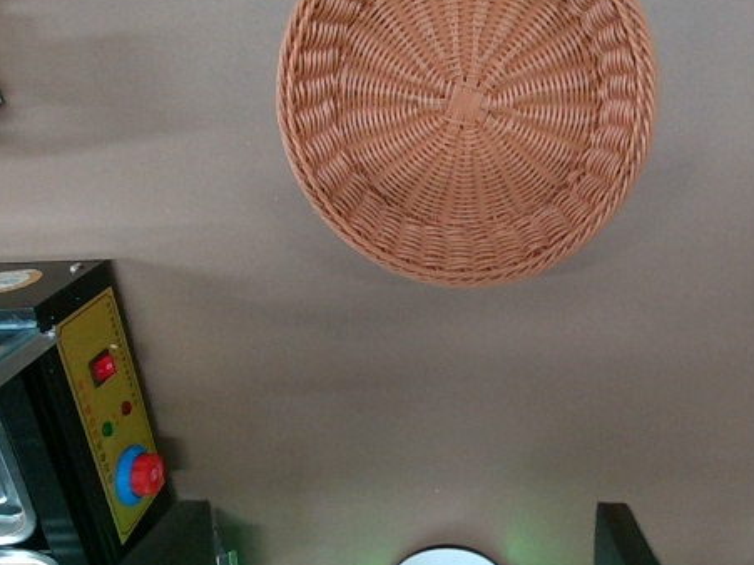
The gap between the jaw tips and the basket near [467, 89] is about 17.2 inches.
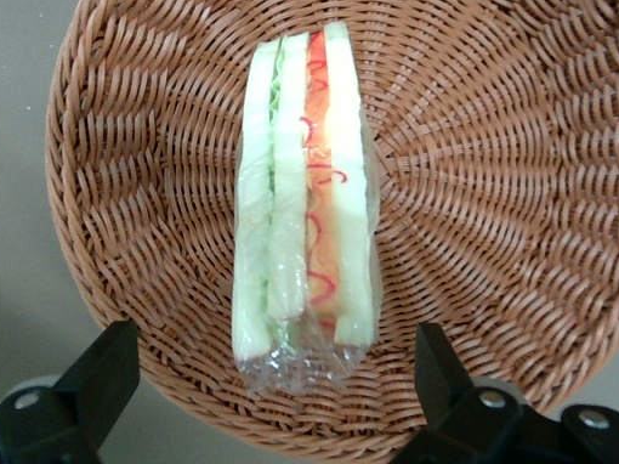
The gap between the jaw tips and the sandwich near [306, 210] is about 1.7 inches.
